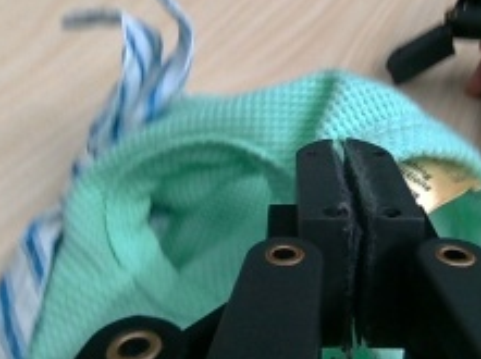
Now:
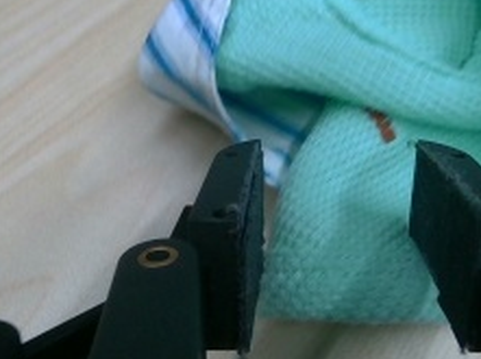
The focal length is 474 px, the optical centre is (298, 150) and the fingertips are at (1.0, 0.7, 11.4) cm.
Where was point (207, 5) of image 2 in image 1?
[20, 306]
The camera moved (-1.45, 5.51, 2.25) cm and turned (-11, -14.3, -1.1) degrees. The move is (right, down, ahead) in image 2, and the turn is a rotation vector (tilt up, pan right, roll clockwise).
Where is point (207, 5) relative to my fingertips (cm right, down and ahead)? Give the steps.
Match in image 1: (20, 306)
Lens distortion: small
Corrected for the turn = (20, 306) rotated by (11, 14.3, 1.1) degrees = (167, 196)
Parallax in y = 196 - 5 = 191 px
Pixels from centre = 196 - 150 = 46 px
Depth = (focal length × move down - pixels from centre × move ahead) / parallax = (474 × 5.51 - 46 × 2.25) / 191 = (2611.74 - 103.5) / 191 = 2508.24 / 191 = 13.1 cm
Right of the camera = (x - centre x) × depth / focal length = (207 - 298) × 13.1 / 474 = -2.5 cm
Down from the camera = (y - centre y) × depth / focal length = (5 - 150) × 13.1 / 474 = -4.0 cm
From the fingertips = (right, down, depth) - fingertips = (-2.5, -4.0, 13.1) - (1.0, 0.7, 11.4) = (-3.5, -4.7, 1.7) cm
Between the fingers? no
